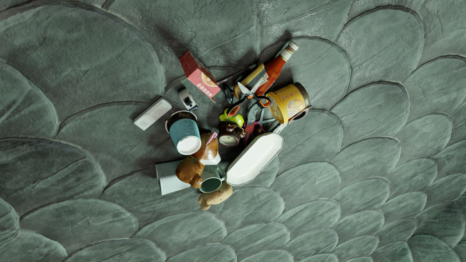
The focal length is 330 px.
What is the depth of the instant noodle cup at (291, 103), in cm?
114.1
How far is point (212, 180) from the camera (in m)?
1.215
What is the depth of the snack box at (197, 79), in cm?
96.9
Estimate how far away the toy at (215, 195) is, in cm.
129.3
